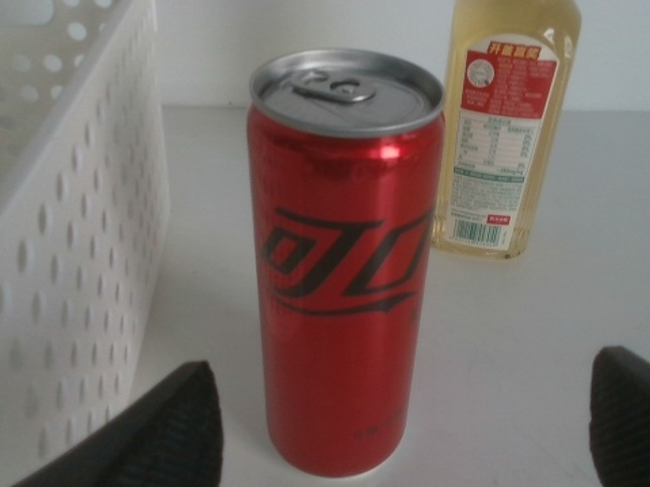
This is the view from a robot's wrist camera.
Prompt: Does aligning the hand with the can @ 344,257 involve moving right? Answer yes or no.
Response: No

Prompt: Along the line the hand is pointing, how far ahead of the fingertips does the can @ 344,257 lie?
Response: 0.055 m

